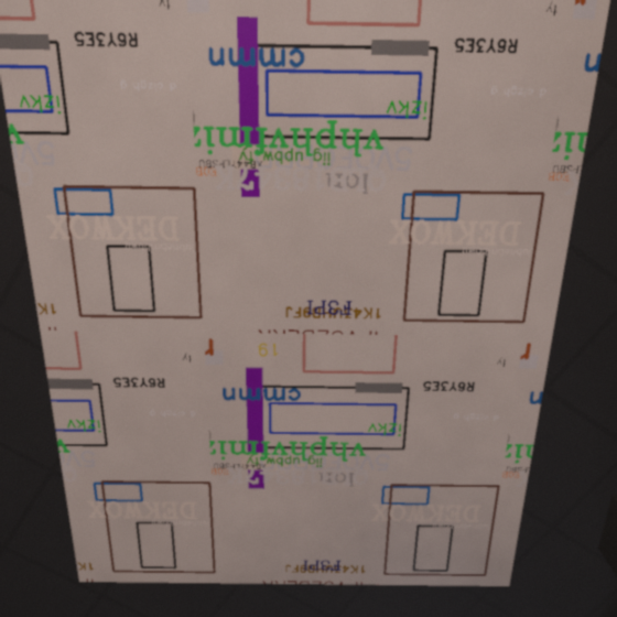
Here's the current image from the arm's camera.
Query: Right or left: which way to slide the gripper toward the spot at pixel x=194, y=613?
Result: left
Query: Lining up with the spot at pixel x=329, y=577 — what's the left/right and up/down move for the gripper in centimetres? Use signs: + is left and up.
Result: -1.3, -15.2
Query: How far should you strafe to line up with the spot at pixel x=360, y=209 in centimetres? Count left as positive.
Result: -2.3
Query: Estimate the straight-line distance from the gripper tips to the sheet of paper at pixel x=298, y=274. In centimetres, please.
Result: 13.4
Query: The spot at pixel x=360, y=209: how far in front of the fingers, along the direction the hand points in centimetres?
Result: 13.5
